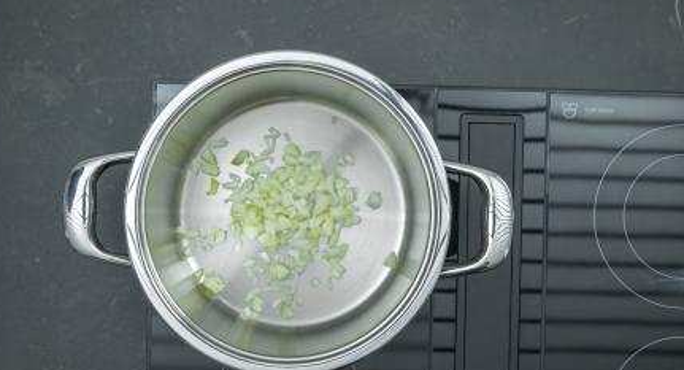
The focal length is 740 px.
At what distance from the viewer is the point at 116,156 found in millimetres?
807

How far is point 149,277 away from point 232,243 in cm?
13

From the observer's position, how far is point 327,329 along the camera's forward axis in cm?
90

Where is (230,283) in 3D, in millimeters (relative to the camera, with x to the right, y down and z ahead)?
(-136, 120, 901)

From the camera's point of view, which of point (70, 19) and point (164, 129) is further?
point (70, 19)

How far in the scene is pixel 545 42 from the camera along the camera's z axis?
0.97 meters

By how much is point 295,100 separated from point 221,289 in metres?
0.25

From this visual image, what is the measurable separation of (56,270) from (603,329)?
2.26 feet

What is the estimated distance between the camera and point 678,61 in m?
0.99

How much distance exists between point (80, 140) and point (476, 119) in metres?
0.50

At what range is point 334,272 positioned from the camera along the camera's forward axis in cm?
90

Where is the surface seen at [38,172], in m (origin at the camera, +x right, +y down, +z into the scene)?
(-0.39, -0.02, 0.95)

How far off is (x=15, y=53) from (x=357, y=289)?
0.53 metres

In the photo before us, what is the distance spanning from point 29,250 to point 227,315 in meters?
0.28

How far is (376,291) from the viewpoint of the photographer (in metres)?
0.91

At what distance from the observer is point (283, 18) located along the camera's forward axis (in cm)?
96

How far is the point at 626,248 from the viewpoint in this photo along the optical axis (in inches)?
35.6

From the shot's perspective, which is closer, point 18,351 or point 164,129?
point 164,129

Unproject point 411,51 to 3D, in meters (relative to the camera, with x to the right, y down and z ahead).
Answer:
(0.09, -0.17, 0.97)

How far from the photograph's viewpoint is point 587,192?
0.90 m
